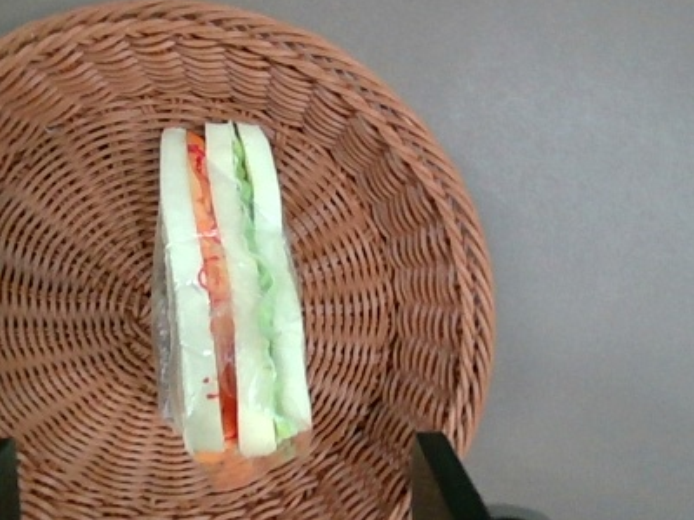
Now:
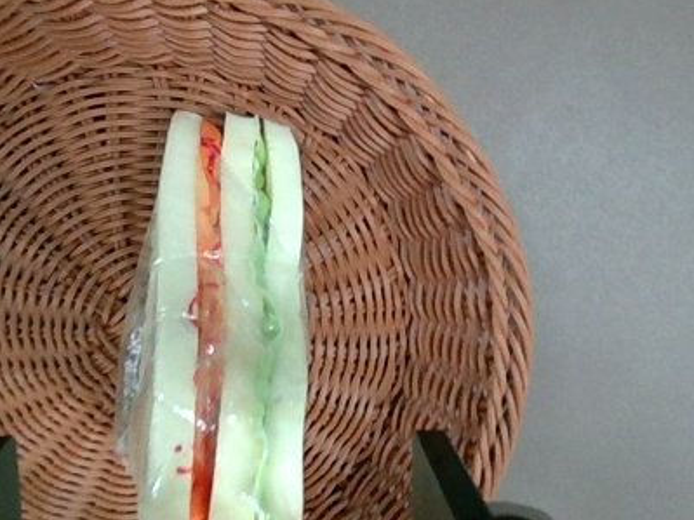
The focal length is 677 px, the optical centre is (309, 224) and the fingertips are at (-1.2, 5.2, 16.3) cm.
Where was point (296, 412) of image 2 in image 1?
[296, 342]
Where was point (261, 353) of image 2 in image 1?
[260, 302]
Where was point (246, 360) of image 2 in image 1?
[248, 308]
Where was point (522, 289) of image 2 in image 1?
[473, 224]
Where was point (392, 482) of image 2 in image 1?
[401, 412]
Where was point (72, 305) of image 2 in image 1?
[106, 306]
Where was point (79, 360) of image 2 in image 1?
[120, 352]
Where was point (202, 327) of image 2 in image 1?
[211, 290]
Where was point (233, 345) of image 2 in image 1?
[237, 298]
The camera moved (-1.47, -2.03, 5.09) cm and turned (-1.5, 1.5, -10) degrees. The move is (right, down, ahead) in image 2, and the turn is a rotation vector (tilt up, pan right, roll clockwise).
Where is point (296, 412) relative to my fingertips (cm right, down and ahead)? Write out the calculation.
Match in image 1: (296, 342)
Lens distortion: small
With the camera's turn undone = (296, 342) rotated by (1.5, -1.5, 10) degrees = (260, 318)
Shift in y = 318 − 412 = -94 px
Pixels from centre = 318 − 224 = 94 px
Depth = (focal length × move down − pixels from centre × move ahead) ÷ shift = (677 × (-2.03) − 94 × 5.09) ÷ (-94) = (-1374.31 − 478.46) ÷ (-94) = -1852.77 ÷ (-94) = 19.7 cm
Right of the camera = (x − centre x) × depth ÷ focal length = (296 − 309) × 19.7 ÷ 677 = -0.4 cm
Down from the camera = (y − centre y) × depth ÷ focal length = (412 − 224) × 19.7 ÷ 677 = 5.5 cm
From the fingertips = (right, down, depth) − fingertips = (-0.4, 5.5, 19.7) − (-1.2, 5.2, 16.3) = (0.8, 0.3, 3.4) cm
Would closing now pinch that exact spot? no
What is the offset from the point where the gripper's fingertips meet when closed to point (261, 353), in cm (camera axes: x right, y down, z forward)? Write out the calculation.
Match in image 1: (260, 302)
Lens distortion: small
With the camera's turn undone = (260, 302) rotated by (1.5, -1.5, 10) degrees = (231, 273)
Shift in y = 273 − 353 = -80 px
Pixels from centre = 273 − 224 = 49 px
Depth = (focal length × move down − pixels from centre × move ahead) ÷ shift = (677 × (-2.03) − 49 × 5.09) ÷ (-80) = (-1374.31 − 249.41) ÷ (-80) = -1623.72 ÷ (-80) = 20.3 cm
Right of the camera = (x − centre x) × depth ÷ focal length = (261 − 309) × 20.3 ÷ 677 = -1.4 cm
Down from the camera = (y − centre y) × depth ÷ focal length = (353 − 224) × 20.3 ÷ 677 = 3.9 cm
From the fingertips = (right, down, depth) − fingertips = (-1.4, 3.9, 20.3) − (-1.2, 5.2, 16.3) = (-0.2, -1.3, 4.0) cm
Would closing now pinch that exact spot? no
